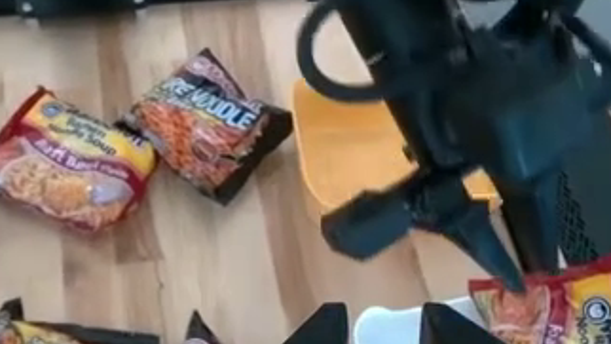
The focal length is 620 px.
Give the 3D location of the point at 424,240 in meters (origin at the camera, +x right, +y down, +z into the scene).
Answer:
(0.111, 0.065, 0.570)

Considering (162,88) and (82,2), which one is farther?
(82,2)

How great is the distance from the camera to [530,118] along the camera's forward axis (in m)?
0.272

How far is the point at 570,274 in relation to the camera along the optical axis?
1.510 feet

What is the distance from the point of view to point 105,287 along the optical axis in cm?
51.7

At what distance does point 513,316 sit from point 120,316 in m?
0.316

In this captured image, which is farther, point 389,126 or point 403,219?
point 389,126

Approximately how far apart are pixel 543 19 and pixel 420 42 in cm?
6.2

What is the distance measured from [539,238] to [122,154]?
0.358m

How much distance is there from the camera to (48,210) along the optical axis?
51.8 cm

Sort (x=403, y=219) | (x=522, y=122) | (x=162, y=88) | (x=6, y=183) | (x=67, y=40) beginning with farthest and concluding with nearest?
(x=67, y=40)
(x=162, y=88)
(x=6, y=183)
(x=403, y=219)
(x=522, y=122)

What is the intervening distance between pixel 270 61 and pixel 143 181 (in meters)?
0.195

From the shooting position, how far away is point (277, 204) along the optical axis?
57.3 centimetres

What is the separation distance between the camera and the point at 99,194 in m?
0.526

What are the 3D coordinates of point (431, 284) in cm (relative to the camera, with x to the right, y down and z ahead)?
(11.5, 10.2, 54.8)

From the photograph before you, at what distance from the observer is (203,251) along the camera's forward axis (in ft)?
1.779

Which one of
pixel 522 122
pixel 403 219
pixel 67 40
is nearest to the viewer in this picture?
pixel 522 122

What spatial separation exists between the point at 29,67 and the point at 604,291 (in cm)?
55.6

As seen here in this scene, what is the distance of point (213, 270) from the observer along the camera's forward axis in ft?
1.751

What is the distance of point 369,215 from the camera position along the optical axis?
30.6 centimetres

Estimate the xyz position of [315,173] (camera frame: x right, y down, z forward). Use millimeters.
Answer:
(10, 3, 589)

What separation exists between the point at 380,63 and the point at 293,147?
0.970 ft

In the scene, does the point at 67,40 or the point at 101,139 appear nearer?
the point at 101,139
